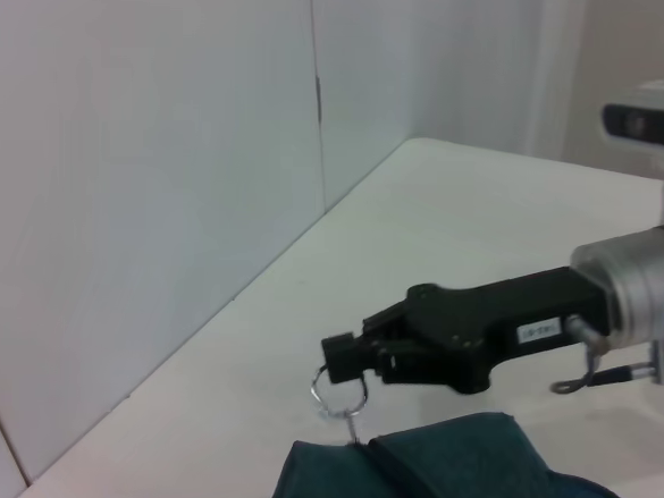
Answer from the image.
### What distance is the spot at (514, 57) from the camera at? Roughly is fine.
1.09 metres

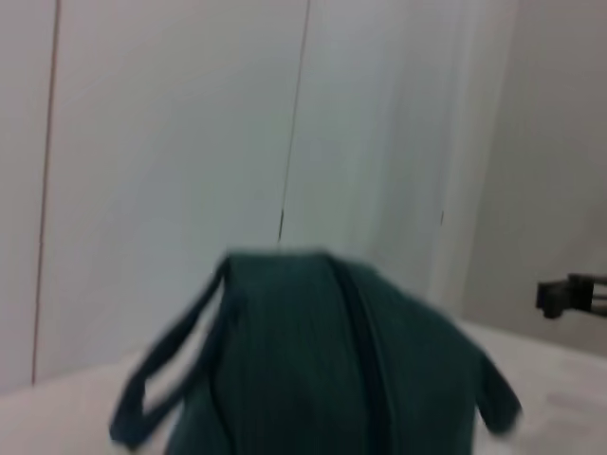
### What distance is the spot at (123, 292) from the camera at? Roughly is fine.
0.59 metres

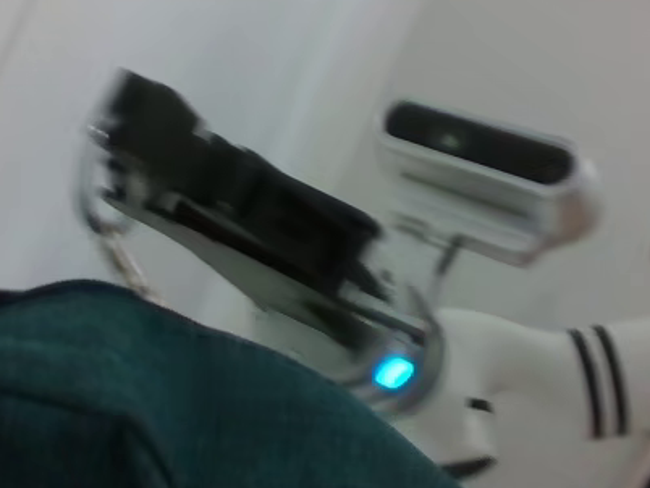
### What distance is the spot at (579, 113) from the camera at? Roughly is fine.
1.61 metres

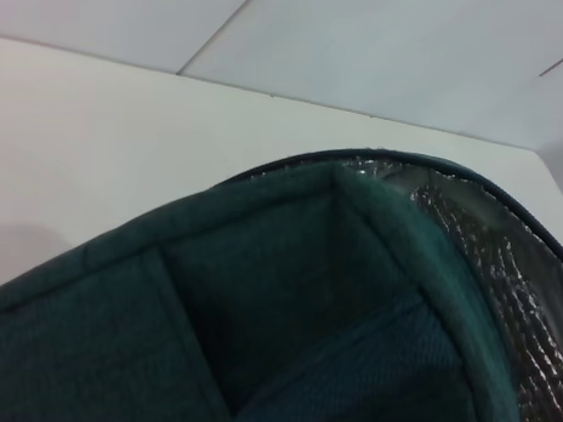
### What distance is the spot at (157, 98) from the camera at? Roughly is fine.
0.46 metres

